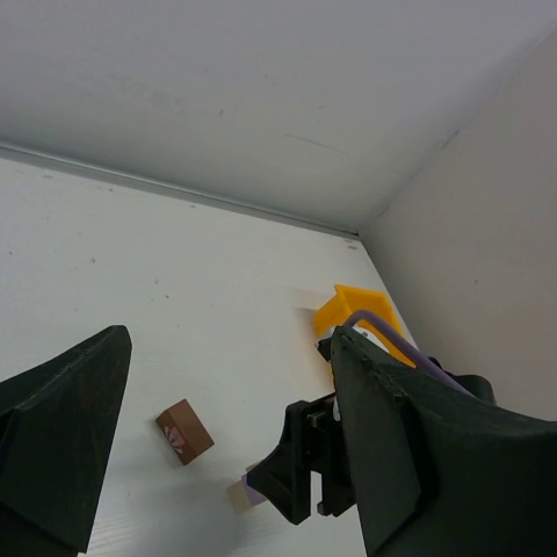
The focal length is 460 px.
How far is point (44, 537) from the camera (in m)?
0.089
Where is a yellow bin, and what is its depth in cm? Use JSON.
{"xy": [349, 298], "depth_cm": 69.2}
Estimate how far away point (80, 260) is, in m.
0.545
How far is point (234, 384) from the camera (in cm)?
56.1
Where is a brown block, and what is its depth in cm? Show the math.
Position in the image: (179, 422)
Edges: (169, 407), (199, 454)
Size in the image = sqrt((199 - 169)**2 + (454 - 407)**2) = 56 px
Real size ~ 5.6 cm
Depth = focal length * real size / size in the image = 460 * 5.6 / 56 = 46.0 cm
